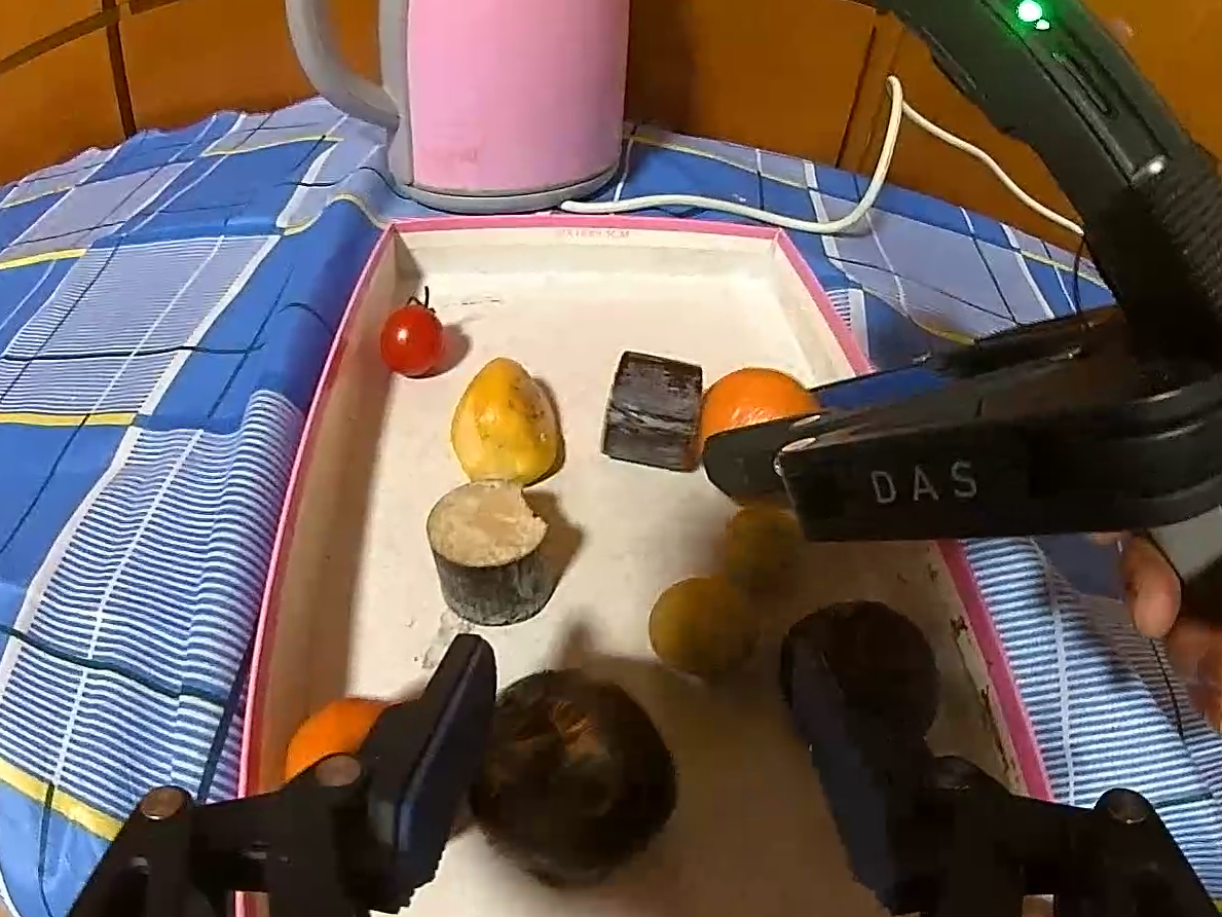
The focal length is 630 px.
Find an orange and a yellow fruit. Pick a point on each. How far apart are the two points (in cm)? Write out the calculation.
Orange: at (751, 402), depth: about 18.3 cm
Yellow fruit: at (505, 423), depth: about 18.7 cm
Difference in the image plane: about 7.4 cm
Depth difference = 18.7 - 18.3 = 0.4 cm
Total distance = sqrt(difference in the image plane^2 + depth difference^2) = sqrt(7.4^2 + 0.4^2) = 7.4 cm
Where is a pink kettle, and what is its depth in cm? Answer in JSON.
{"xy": [505, 1], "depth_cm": 23.4}
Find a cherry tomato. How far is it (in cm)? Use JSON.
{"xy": [412, 340], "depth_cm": 21.5}
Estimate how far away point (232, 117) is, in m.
0.435
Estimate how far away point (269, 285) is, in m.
0.269
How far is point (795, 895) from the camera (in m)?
0.128
